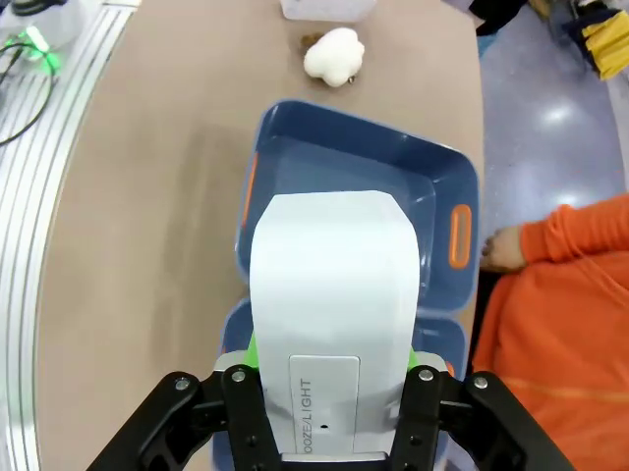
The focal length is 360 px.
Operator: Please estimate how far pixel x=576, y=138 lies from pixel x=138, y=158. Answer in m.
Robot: 2.846 m.
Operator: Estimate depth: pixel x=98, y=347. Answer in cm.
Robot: 34.9 cm.
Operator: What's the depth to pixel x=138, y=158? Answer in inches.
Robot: 15.4 in.
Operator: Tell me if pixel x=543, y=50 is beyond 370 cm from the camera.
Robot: No.
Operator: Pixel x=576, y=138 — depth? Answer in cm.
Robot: 209.5 cm.
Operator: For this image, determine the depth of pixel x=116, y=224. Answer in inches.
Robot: 14.7 in.
